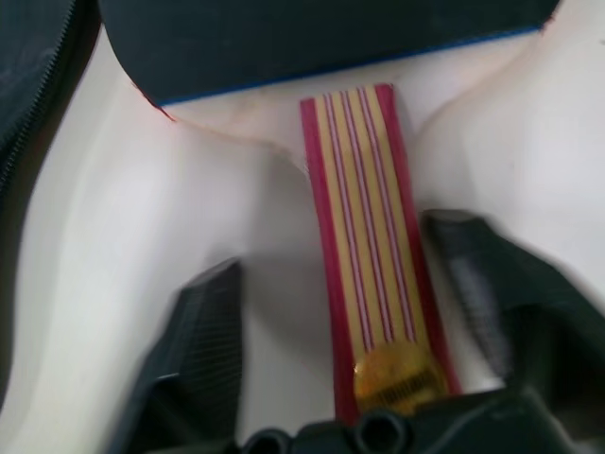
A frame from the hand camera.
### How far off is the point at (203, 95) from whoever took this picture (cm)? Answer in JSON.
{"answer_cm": 10.4}

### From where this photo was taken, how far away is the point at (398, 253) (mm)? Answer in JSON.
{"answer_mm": 88}

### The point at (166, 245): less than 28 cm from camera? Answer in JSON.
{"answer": true}

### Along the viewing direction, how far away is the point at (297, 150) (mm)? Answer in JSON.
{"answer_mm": 102}

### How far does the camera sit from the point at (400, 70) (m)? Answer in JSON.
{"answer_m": 0.099}

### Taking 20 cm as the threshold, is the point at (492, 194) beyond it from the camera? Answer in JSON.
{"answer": false}

